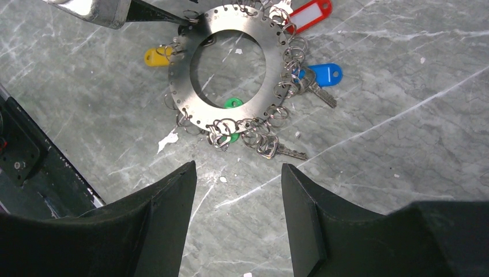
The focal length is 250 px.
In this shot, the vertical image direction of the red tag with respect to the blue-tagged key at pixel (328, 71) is up.
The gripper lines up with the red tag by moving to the right.
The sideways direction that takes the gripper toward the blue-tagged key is right.
